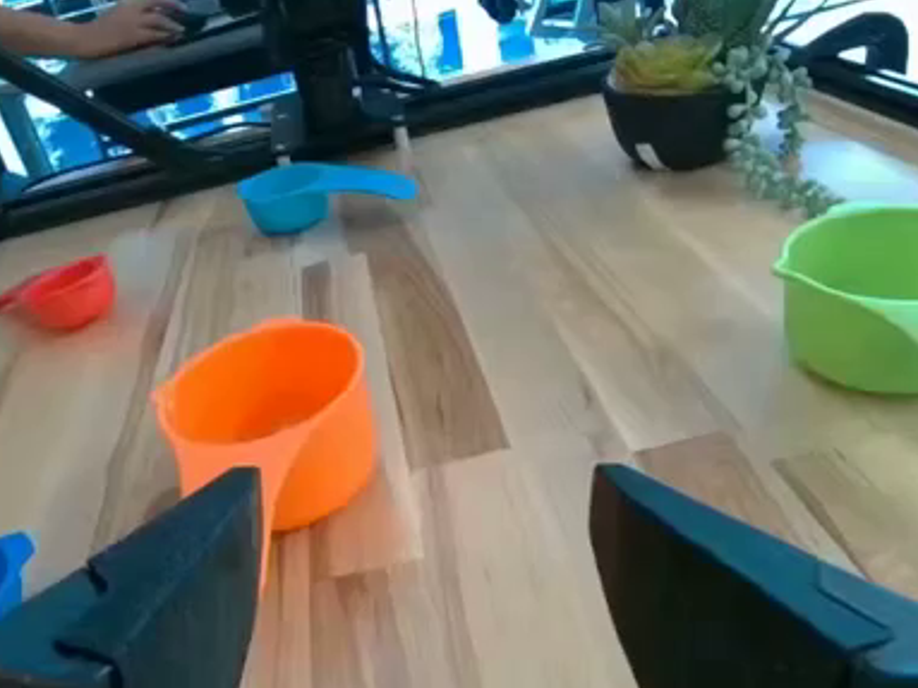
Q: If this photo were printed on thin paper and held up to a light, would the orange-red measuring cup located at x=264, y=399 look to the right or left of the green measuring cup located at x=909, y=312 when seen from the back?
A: right
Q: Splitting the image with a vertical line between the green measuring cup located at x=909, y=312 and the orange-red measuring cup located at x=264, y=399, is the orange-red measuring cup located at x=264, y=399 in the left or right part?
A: left
